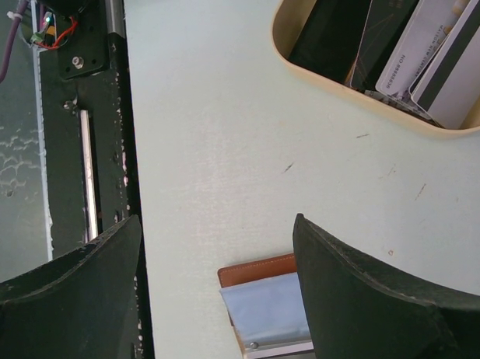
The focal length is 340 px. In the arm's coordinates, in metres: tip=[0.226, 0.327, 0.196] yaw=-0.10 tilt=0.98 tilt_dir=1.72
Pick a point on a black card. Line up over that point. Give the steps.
Black card: pixel (389, 15)
Where the gripper would land: (283, 212)
Offset right in the picture ≈ 0.092 m
Offset up in the picture ≈ 0.160 m
Picture right, in the arm's axes = (cos(yaw), sin(yaw)) = (cos(-0.10), sin(-0.10)) = (0.995, -0.100)
Picture up, in the arm's axes = (-sin(yaw), cos(yaw)) = (0.100, 0.995)
Move = offset right × picture right + offset up × picture up = 0.092 × (0.995, -0.100) + 0.160 × (0.100, 0.995) = (0.108, 0.150) m
Target = tip + move = (0.226, 0.327) + (0.108, 0.150) = (0.334, 0.477) m
Distance to move = √(0.108² + 0.150²) = 0.185 m
Lined up before moving (within 0.02 m)? 0.185 ≥ 0.02, so no
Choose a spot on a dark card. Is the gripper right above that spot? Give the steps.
Dark card: pixel (324, 50)
Where the gripper would land: (283, 212)
Offset right in the picture ≈ 0.042 m
Offset up in the picture ≈ 0.143 m
Picture right, in the arm's axes = (cos(yaw), sin(yaw)) = (cos(-0.10), sin(-0.10)) = (0.995, -0.100)
Picture up, in the arm's axes = (-sin(yaw), cos(yaw)) = (0.100, 0.995)
Move = offset right × picture right + offset up × picture up = 0.042 × (0.995, -0.100) + 0.143 × (0.100, 0.995) = (0.056, 0.138) m
Target = tip + move = (0.226, 0.327) + (0.056, 0.138) = (0.282, 0.465) m
Distance to move = √(0.056² + 0.138²) = 0.149 m
Lined up (within 0.02 m)? 0.149 ≥ 0.02, so no
